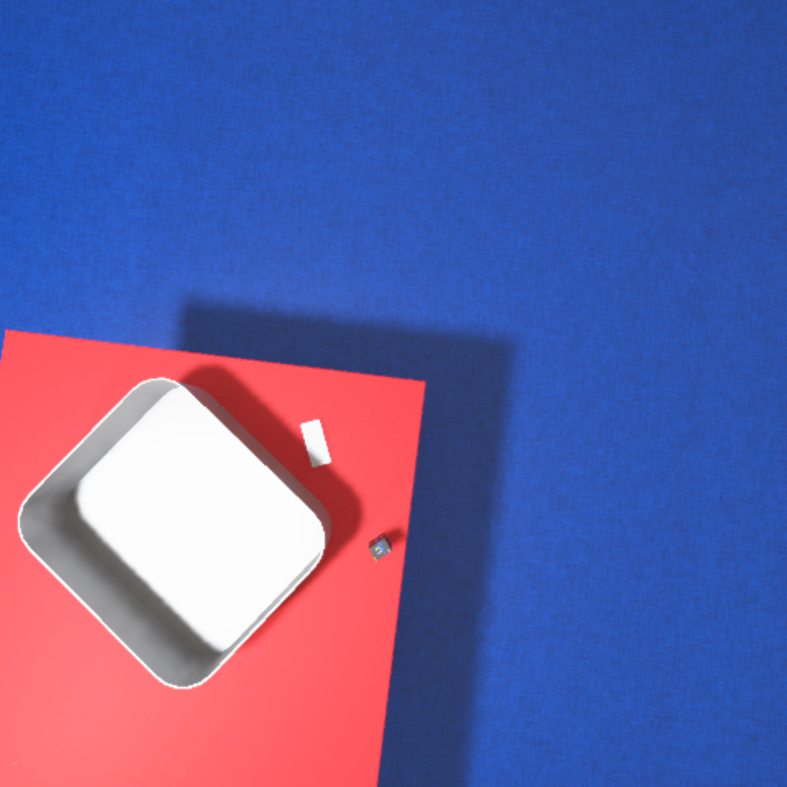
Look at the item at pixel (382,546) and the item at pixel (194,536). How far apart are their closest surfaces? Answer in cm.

About 7 centimeters

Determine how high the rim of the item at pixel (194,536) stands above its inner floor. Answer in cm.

About 14 centimeters

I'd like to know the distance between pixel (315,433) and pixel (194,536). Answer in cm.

About 27 centimeters

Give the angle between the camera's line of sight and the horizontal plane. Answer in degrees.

About 86°

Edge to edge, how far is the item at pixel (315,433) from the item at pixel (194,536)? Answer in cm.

About 3 centimeters

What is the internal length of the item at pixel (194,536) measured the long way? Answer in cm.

About 38 centimeters

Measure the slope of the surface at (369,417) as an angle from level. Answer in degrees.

About 0°

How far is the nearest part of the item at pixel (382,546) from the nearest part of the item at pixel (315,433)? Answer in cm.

About 15 centimeters

